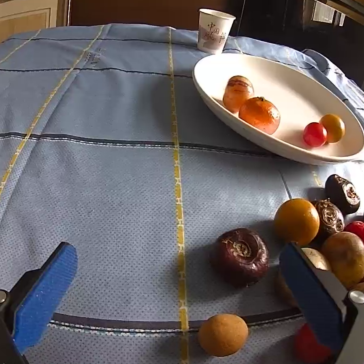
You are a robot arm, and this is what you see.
(1) what is distance of the small tan round fruit seen at 223,329 to the camera
Answer in a sentence.
Solution: The scene depth at the small tan round fruit seen at 223,329 is 12.0 centimetres.
(2) As seen in the photo, which lies farther from the camera: the spot at pixel 200,221 or the spot at pixel 82,304? Answer in a sentence.
Solution: Measured from the camera, the farther of the spot at pixel 200,221 and the spot at pixel 82,304 is the spot at pixel 200,221.
(3) how far away is the spot at pixel 190,116 from the camera in this shot
Answer in a sentence.
Solution: From where the picture was taken, the spot at pixel 190,116 is about 28.2 centimetres away.
(4) Can you see whether the spot at pixel 268,183 or the spot at pixel 129,322 is farther from the camera? Answer in a sentence.
Solution: Of the spot at pixel 268,183 and the spot at pixel 129,322, the more remote from the camera is the spot at pixel 268,183.
(5) camera to the spot at pixel 40,77 distance pls
Answer in a sentence.
Solution: The distance from the camera to the spot at pixel 40,77 comes out to 30.1 centimetres.
(6) From the spot at pixel 129,322, how far is the small tan round fruit seen at 223,329? Answer in a sentence.
Solution: The spot at pixel 129,322 and the small tan round fruit seen at 223,329 are 5.7 centimetres apart.
(7) What distance separates the spot at pixel 120,124 from the camera? Answer in a sentence.
Solution: The spot at pixel 120,124 has a depth from the camera of 25.3 centimetres.
(8) How far is the spot at pixel 40,77 from the spot at pixel 120,124? Answer in a sentence.
Solution: The spot at pixel 40,77 and the spot at pixel 120,124 sit about 17.7 centimetres from each other.
